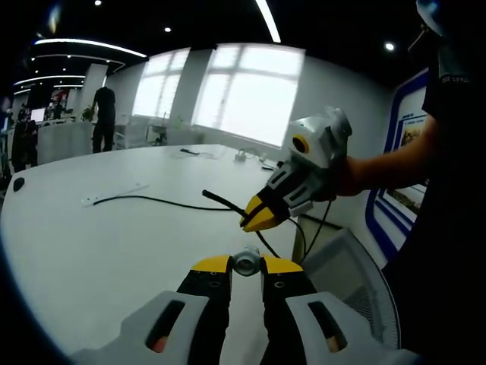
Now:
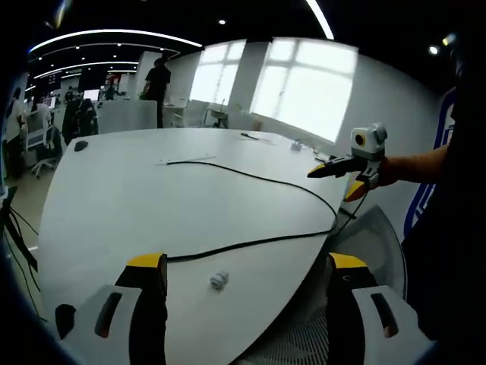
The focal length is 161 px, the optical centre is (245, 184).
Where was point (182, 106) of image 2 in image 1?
[124, 123]
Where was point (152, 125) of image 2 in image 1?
[86, 151]
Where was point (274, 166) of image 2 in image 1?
[216, 186]
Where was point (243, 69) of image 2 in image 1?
[185, 79]
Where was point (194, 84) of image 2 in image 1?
[137, 97]
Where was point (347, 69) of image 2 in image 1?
[292, 72]
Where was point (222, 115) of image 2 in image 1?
[164, 129]
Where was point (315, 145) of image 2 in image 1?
[261, 153]
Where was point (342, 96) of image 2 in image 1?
[286, 100]
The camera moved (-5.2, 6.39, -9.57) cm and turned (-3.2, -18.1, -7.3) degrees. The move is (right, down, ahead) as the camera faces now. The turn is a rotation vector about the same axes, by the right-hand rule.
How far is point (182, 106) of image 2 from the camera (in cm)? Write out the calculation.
In image 1: (124, 123)
Lens distortion: too large to triangulate
Depth by eye ≈ 327.8 cm
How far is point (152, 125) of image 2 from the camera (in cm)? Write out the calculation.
In image 1: (86, 151)
Lens distortion: too large to triangulate
Depth by eye ≈ 101.4 cm
